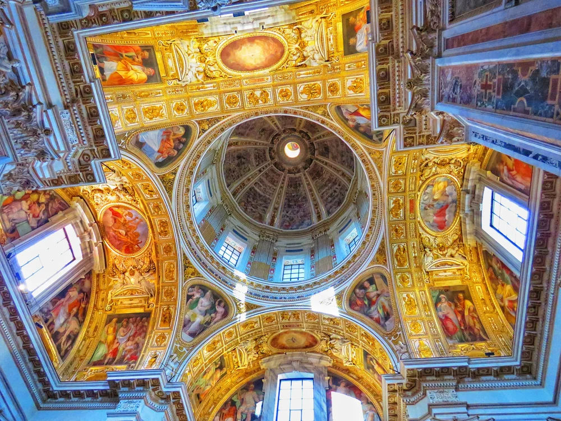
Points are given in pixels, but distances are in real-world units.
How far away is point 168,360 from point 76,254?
6.02 m

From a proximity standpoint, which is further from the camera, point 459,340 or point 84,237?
point 84,237

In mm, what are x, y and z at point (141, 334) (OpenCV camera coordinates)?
(-5792, 5163, 14562)

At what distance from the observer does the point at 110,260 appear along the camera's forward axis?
1588cm

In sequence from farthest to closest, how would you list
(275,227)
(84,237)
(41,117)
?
(275,227)
(84,237)
(41,117)

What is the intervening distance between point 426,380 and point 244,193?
14.9 metres

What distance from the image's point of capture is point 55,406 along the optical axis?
11898 mm

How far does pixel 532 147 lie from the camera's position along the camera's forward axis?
5109 mm

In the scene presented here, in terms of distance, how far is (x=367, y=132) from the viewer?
13.7 m

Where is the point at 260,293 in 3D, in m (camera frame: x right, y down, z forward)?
(-0.90, 3.76, 15.91)

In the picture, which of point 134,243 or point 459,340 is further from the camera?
point 134,243

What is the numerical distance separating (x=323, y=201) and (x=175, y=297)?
11755 millimetres

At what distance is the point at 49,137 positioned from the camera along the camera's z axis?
348 inches

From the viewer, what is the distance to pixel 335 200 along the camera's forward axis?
73.4ft

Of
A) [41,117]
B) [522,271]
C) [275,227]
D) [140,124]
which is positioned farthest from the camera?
[275,227]

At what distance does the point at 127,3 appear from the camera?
7.98m

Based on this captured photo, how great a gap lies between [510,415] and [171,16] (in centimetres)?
1387

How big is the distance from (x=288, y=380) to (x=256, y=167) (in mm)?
13672

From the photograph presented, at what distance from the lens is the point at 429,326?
1316 cm

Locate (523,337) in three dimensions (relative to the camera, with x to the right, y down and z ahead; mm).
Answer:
(7367, 3832, 10617)

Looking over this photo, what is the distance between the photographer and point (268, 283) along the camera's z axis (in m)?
16.3

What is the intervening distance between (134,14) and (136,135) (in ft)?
17.9

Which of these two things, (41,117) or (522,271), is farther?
(522,271)
